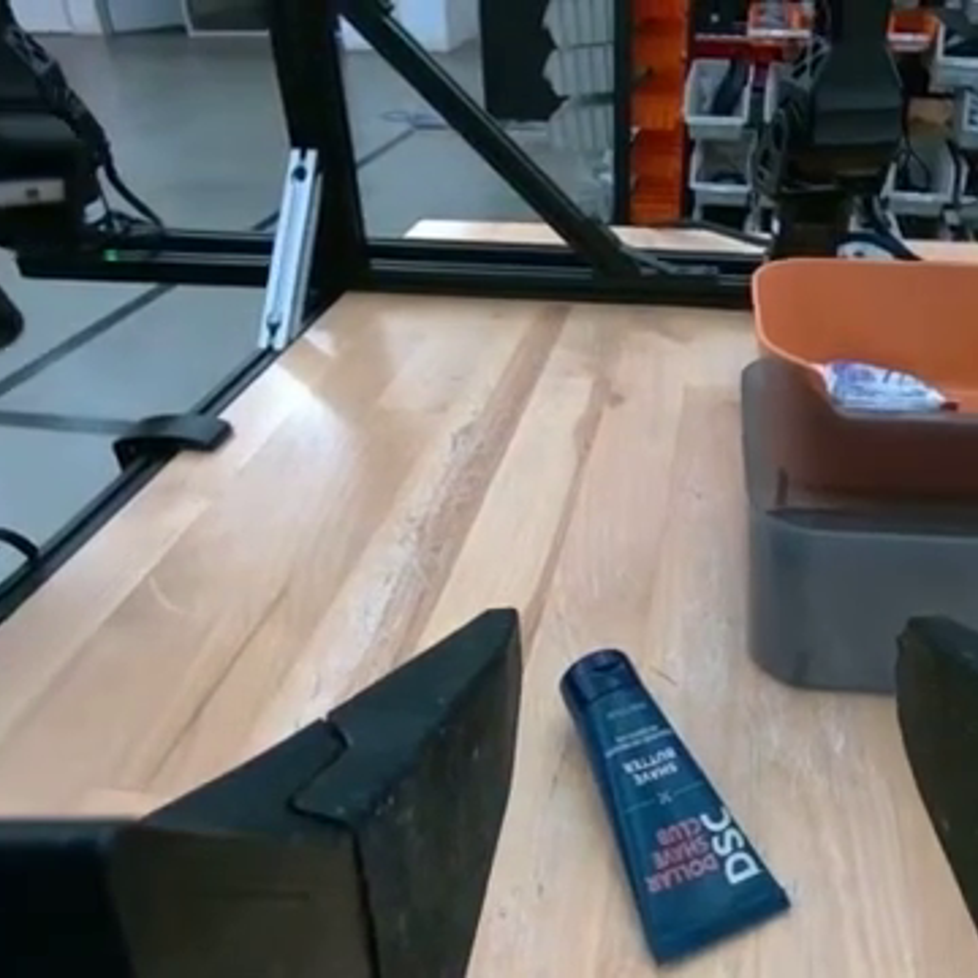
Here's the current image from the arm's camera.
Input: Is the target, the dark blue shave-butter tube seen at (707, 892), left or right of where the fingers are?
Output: right
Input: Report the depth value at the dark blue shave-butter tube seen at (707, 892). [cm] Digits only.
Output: 26.6
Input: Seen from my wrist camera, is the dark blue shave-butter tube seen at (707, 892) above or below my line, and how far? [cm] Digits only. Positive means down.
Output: 15.2
